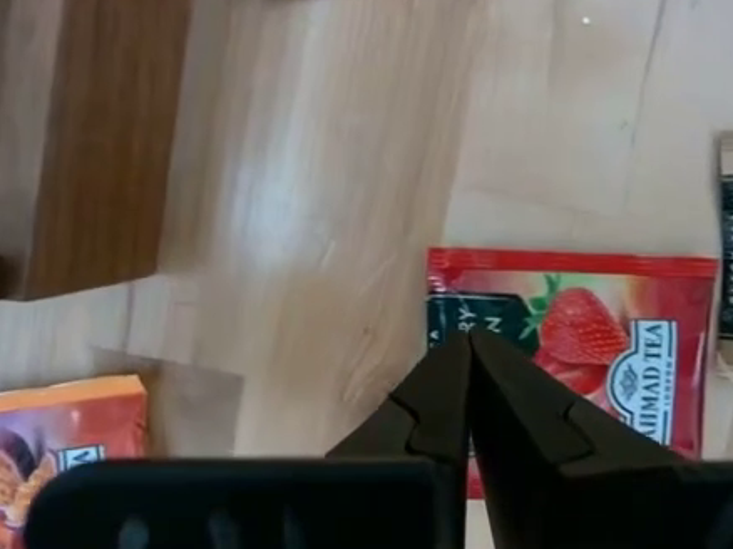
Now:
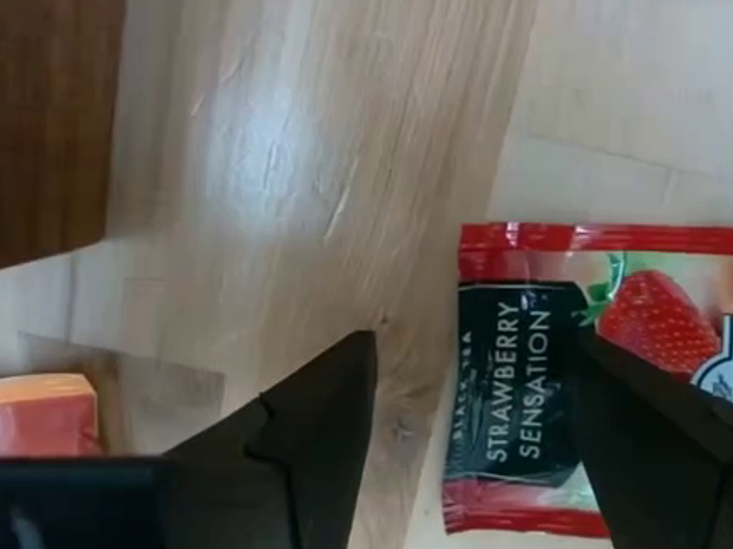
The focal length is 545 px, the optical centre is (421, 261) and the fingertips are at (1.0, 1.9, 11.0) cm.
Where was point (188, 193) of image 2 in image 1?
[217, 238]
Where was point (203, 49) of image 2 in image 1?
[231, 135]
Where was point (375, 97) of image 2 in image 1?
[356, 164]
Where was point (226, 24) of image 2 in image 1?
[248, 115]
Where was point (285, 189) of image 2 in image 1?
[290, 233]
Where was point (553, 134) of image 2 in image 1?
[487, 187]
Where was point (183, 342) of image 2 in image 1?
[212, 351]
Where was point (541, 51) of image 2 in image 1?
[474, 129]
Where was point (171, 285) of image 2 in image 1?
[205, 308]
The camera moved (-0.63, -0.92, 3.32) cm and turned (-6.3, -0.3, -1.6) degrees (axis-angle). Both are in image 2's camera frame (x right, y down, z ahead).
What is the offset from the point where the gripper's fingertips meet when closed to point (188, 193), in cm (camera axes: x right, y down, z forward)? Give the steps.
Match in image 1: (217, 238)
Lens distortion: small
With the camera's turn undone = (217, 238) rotated by (6.3, 0.3, 1.6) degrees = (220, 172)
Shift in x = 220 - 188 = 32 px
Pixels from centre = 220 - 421 = -201 px
Depth = (focal length · move right - pixels from centre · move ahead) / shift = (545 · (-0.63) - (-201) · 3.32) / 32 = (-343.35 - (-667.32)) / 32 = 323.97 / 32 = 10.1 cm
Right of the camera = (x - centre x) · depth / focal length = (188 - 421) · 10.1 / 545 = -4.3 cm
Down from the camera = (y - centre y) · depth / focal length = (193 - 261) · 10.1 / 545 = -1.3 cm
Offset = (right, down, depth) - fingertips = (-4.3, -1.3, 10.1) - (1.0, 1.9, 11.0) = (-5.3, -3.2, -0.9) cm
Between the fingers? no
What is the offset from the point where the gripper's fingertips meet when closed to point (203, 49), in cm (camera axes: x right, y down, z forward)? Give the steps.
Match in image 1: (231, 135)
Lens distortion: small
With the camera's turn undone = (231, 135) rotated by (6.3, 0.3, 1.6) degrees = (233, 65)
Shift in x = 233 - 203 = 30 px
Pixels from centre = 233 - 421 = -188 px
Depth = (focal length · move right - pixels from centre · move ahead) / shift = (545 · (-0.63) - (-188) · 3.32) / 30 = (-343.35 - (-624.16)) / 30 = 280.81 / 30 = 9.4 cm
Right of the camera = (x - centre x) · depth / focal length = (203 - 421) · 9.4 / 545 = -3.8 cm
Down from the camera = (y - centre y) · depth / focal length = (49 - 261) · 9.4 / 545 = -3.7 cm
Offset = (right, down, depth) - fingertips = (-3.8, -3.7, 9.4) - (1.0, 1.9, 11.0) = (-4.8, -5.6, -1.6) cm
Between the fingers? no
